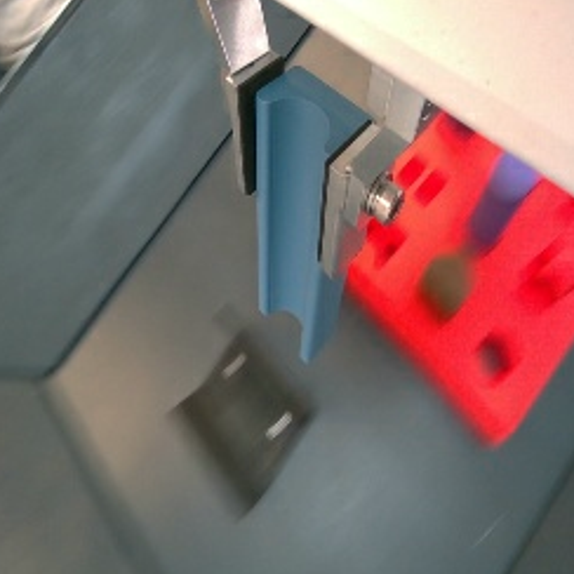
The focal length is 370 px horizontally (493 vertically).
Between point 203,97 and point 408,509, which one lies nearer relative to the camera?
point 408,509

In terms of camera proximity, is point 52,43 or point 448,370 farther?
point 52,43

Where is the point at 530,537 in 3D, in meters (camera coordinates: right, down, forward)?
(0.234, 0.181, 0.356)

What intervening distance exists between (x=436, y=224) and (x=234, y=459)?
0.293 metres

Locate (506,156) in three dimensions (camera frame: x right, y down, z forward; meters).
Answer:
(0.173, -0.077, 0.289)

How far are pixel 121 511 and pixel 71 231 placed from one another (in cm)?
27.1

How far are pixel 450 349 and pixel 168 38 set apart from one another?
1.453 feet

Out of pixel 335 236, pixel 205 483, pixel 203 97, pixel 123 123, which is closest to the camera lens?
pixel 335 236

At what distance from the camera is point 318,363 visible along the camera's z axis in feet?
1.416

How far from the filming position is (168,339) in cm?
47.3

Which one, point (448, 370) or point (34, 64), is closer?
point (448, 370)

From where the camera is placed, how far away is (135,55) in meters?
0.462

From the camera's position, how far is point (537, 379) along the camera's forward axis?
342 mm

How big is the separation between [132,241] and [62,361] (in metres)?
0.157

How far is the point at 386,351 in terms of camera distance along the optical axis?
421 mm

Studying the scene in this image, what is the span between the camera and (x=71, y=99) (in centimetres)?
44.5

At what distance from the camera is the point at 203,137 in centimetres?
50.9

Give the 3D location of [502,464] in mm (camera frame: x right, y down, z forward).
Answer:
(219, 136, 375)

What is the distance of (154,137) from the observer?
48.6 cm

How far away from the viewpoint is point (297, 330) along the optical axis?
0.445 metres

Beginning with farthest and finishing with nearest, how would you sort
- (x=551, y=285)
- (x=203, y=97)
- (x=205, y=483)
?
(x=203, y=97) > (x=205, y=483) > (x=551, y=285)

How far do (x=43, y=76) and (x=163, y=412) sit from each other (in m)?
0.339

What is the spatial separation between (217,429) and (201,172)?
0.268 metres
